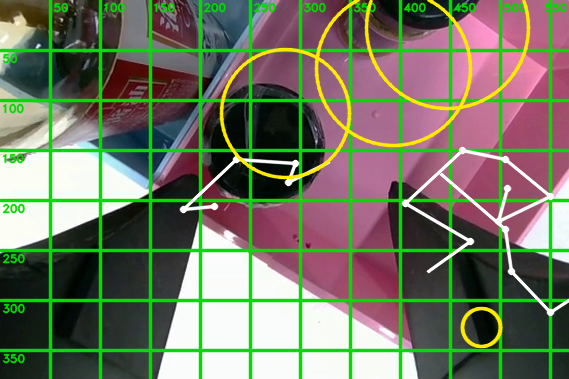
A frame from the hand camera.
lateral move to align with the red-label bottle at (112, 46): 34 millimetres left
